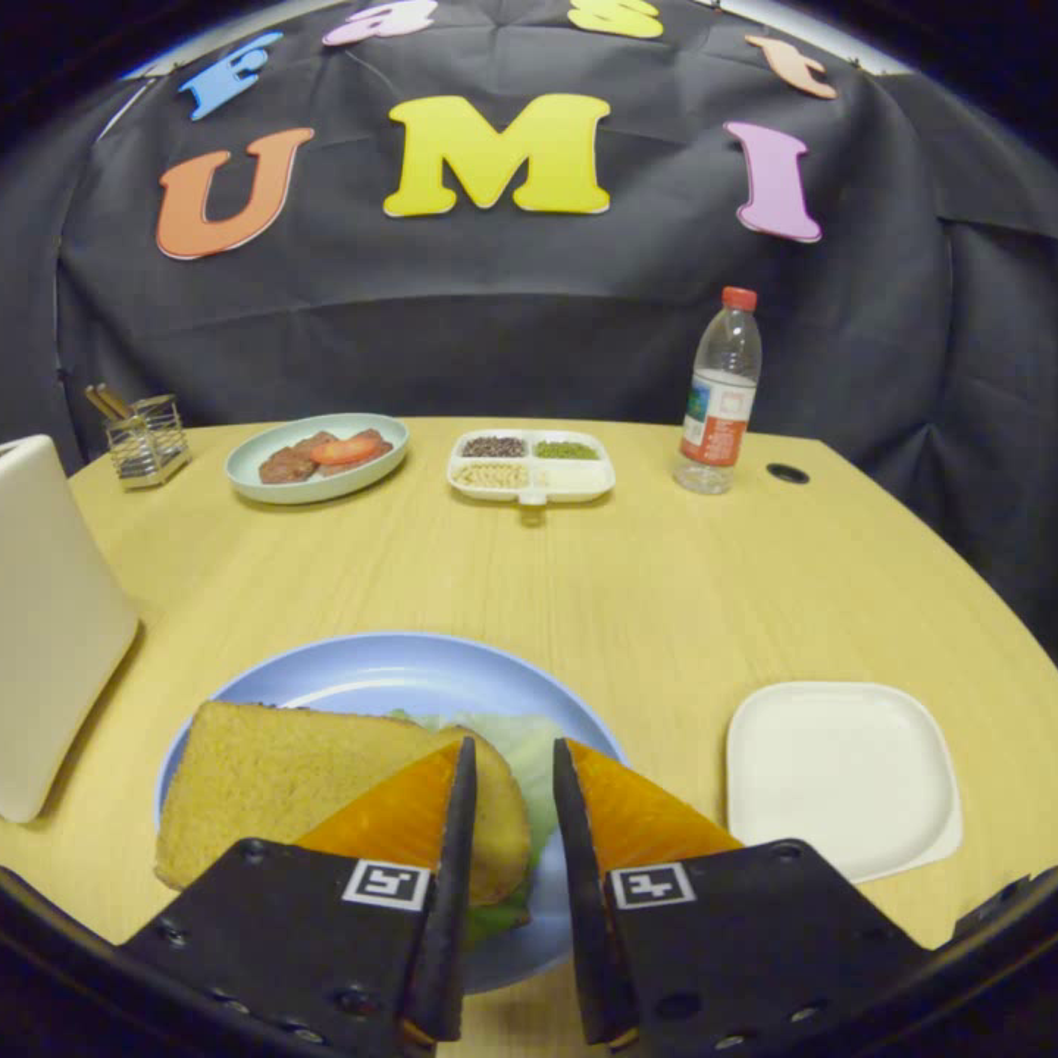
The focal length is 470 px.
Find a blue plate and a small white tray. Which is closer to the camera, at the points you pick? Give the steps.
Blue plate: at (375, 673), depth: about 22.7 cm
Small white tray: at (563, 479), depth: about 44.8 cm
Comparison: 22.7 < 44.8
Answer: blue plate
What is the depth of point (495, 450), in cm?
49.6
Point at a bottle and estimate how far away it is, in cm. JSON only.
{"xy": [728, 365], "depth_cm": 38.9}
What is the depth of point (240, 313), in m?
0.597
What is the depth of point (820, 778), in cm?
17.5
